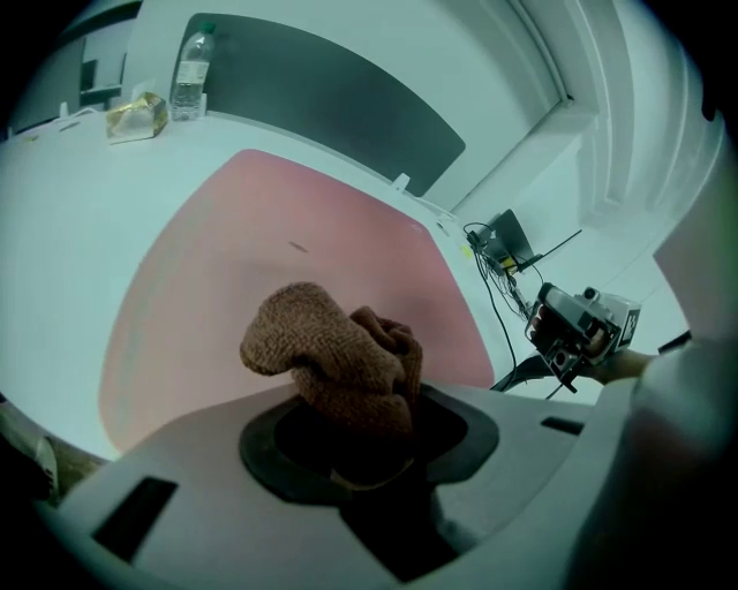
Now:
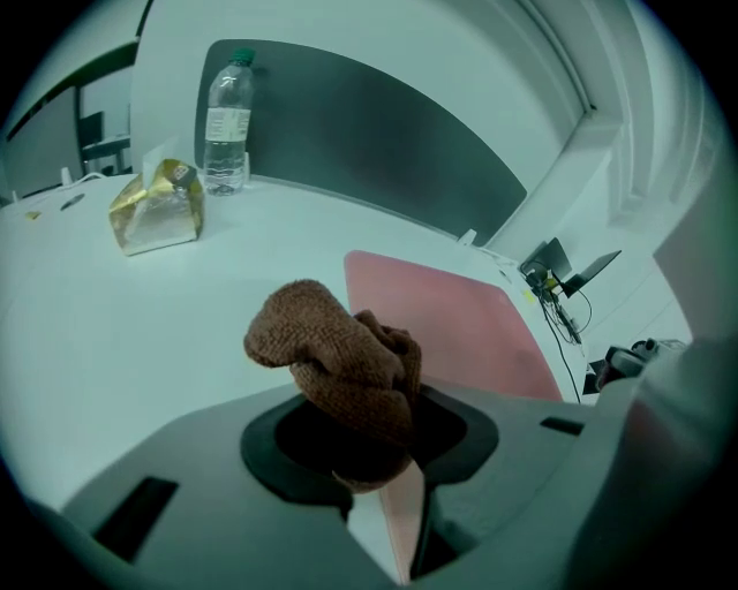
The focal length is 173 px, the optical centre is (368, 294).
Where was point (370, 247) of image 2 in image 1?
[274, 153]
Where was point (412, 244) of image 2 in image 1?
[322, 164]
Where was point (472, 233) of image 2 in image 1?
[405, 178]
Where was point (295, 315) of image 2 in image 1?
on the gripper
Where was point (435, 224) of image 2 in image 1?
[364, 162]
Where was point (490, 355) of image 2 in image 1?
[355, 234]
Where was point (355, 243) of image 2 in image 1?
[262, 149]
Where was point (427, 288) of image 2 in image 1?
[309, 180]
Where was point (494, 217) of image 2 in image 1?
[428, 165]
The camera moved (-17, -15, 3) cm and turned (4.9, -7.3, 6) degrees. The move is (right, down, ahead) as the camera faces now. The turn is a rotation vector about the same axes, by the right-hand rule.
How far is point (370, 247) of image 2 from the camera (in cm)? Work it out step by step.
In image 1: (274, 153)
Lens distortion: too large to triangulate
Depth by eye ≈ 26.0 cm
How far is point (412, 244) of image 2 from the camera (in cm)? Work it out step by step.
In image 1: (322, 164)
Lens distortion: too large to triangulate
Depth by eye ≈ 32.8 cm
